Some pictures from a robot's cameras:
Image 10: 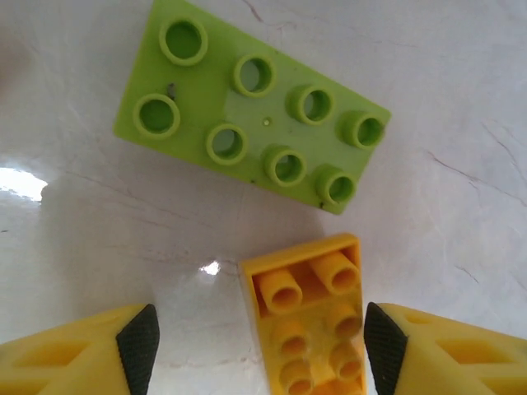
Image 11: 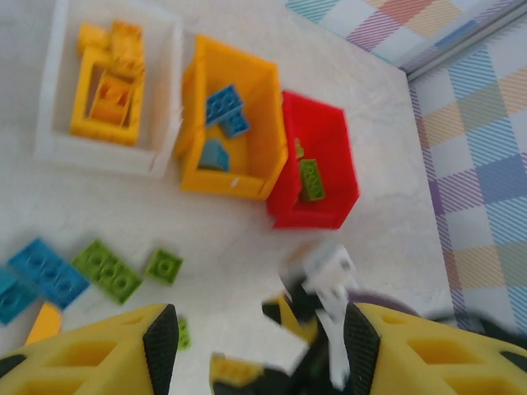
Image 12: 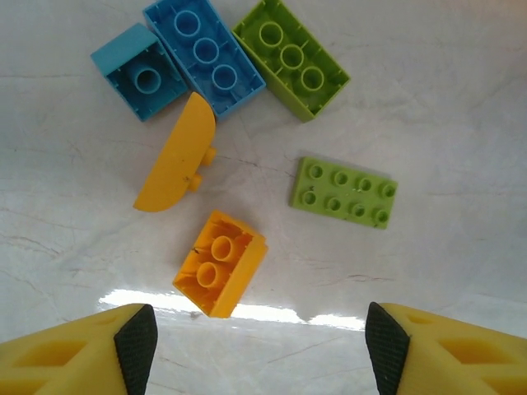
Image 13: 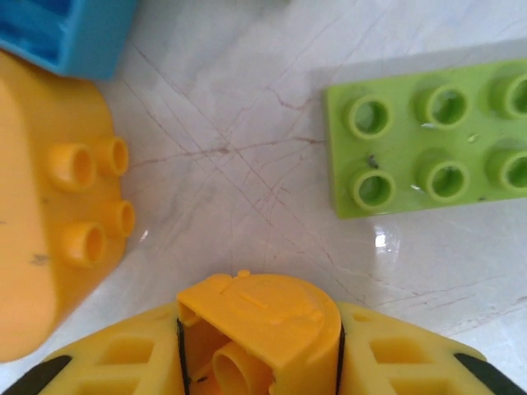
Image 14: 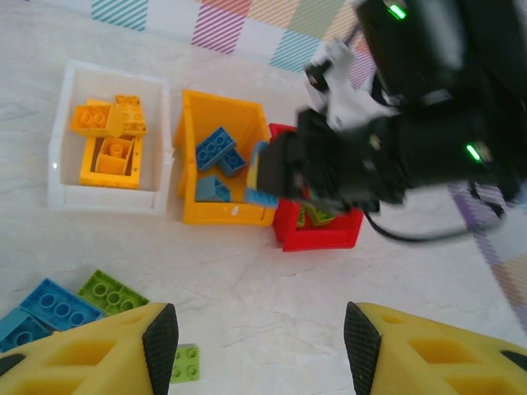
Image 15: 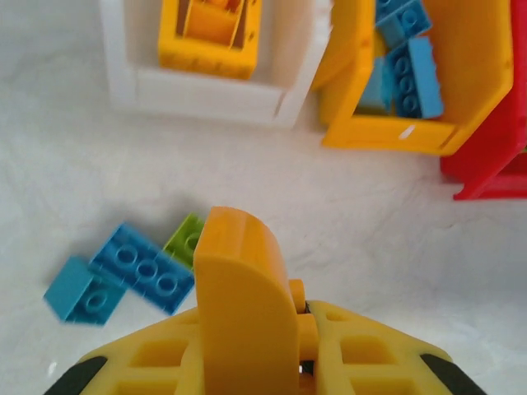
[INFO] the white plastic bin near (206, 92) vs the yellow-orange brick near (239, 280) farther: white plastic bin
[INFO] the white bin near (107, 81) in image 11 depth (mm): 337
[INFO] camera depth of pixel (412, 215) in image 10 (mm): 111
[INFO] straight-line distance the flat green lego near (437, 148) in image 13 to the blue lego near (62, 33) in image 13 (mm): 80
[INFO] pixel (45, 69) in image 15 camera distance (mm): 213
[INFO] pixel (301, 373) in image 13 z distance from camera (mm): 60
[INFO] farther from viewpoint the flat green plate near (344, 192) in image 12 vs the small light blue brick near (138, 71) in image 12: flat green plate
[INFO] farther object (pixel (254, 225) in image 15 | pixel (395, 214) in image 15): pixel (395, 214) in image 15
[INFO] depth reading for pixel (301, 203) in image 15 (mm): 263
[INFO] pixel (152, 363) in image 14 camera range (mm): 74
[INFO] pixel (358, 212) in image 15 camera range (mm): 277
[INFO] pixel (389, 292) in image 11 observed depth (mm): 566
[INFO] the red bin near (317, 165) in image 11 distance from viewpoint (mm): 511
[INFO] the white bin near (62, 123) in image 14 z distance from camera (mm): 336
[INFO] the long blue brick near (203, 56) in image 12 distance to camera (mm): 169
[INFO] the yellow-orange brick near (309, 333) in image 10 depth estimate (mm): 90
